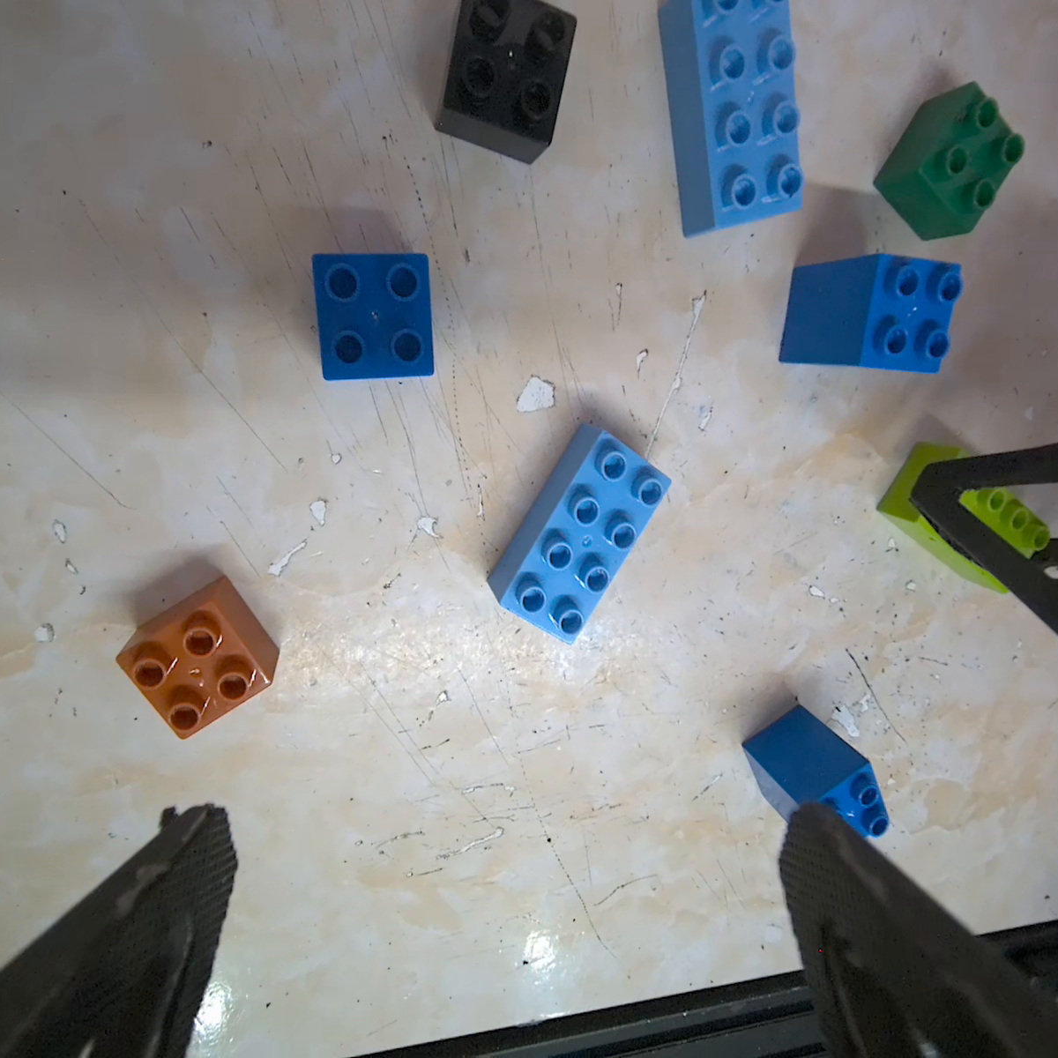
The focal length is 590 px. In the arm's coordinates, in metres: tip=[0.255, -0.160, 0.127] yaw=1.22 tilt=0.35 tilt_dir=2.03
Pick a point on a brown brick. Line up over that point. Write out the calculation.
Brown brick: pixel (197, 654)
Going straight down, the gripper lands at: (419, 589)
Offset right in the image ~ -0.066 m
Offset up in the image ~ -0.005 m
Image right, in the arm's axes = (cos(yaw), sin(yaw)) = (cos(1.22), sin(1.22)) = (0.344, 0.939)
Image up, in the arm's axes = (-sin(yaw), cos(yaw)) = (-0.939, 0.344)
Move = offset right * image right + offset up * image up = -0.066 * (0.344, 0.939) + (-0.005) * (-0.939, 0.344) = (-0.018, -0.064) m
New position = tip + move = (0.255, -0.160) + (-0.018, -0.064) = (0.237, -0.224) m
Distance to move = sqrt((-0.018)**2 + (-0.064)**2) = 0.066 m
Lined up to begin with (within 0.02 m)? 0.066 >= 0.02, so no
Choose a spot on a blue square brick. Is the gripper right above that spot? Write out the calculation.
Blue square brick: pixel (371, 316)
Going straight down, the gripper lands at: (419, 589)
Offset right in the image ~ -0.012 m
Offset up in the image ~ 0.083 m
Image right, in the arm's axes = (cos(yaw), sin(yaw)) = (cos(1.22), sin(1.22)) = (0.344, 0.939)
Image up, in the arm's axes = (-sin(yaw), cos(yaw)) = (-0.939, 0.344)
Move = offset right * image right + offset up * image up = -0.012 * (0.344, 0.939) + 0.083 * (-0.939, 0.344) = (-0.082, 0.017) m
New position = tip + move = (0.255, -0.160) + (-0.082, 0.017) = (0.173, -0.143) m
Distance to move = sqrt((-0.082)**2 + 0.017**2) = 0.084 m
Lined up (within 0.02 m)? 0.084 >= 0.02, so no
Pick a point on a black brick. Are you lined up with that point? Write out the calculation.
Black brick: pixel (509, 79)
Going straight down, the gripper lands at: (419, 589)
Offset right in the image ~ 0.027 m
Offset up in the image ~ 0.140 m
Image right, in the arm's axes = (cos(yaw), sin(yaw)) = (cos(1.22), sin(1.22)) = (0.344, 0.939)
Image up, in the arm's axes = (-sin(yaw), cos(yaw)) = (-0.939, 0.344)
Move = offset right * image right + offset up * image up = 0.027 * (0.344, 0.939) + 0.140 * (-0.939, 0.344) = (-0.122, 0.074) m
New position = tip + move = (0.255, -0.160) + (-0.122, 0.074) = (0.133, -0.086) m
Distance to move = sqrt((-0.122)**2 + 0.074**2) = 0.143 m
Lined up (within 0.02 m)? 0.143 >= 0.02, so no
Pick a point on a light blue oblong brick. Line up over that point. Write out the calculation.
Light blue oblong brick: pixel (581, 532)
Going straight down, the gripper lands at: (419, 589)
Offset right in the image ~ 0.051 m
Offset up in the image ~ 0.020 m
Image right, in the arm's axes = (cos(yaw), sin(yaw)) = (cos(1.22), sin(1.22)) = (0.344, 0.939)
Image up, in the arm's axes = (-sin(yaw), cos(yaw)) = (-0.939, 0.344)
Move = offset right * image right + offset up * image up = 0.051 * (0.344, 0.939) + 0.020 * (-0.939, 0.344) = (-0.001, 0.055) m
New position = tip + move = (0.255, -0.160) + (-0.001, 0.055) = (0.254, -0.105) m
Distance to move = sqrt((-0.001)**2 + 0.055**2) = 0.055 m
Lined up to begin with (within 0.02 m)? 0.055 >= 0.02, so no
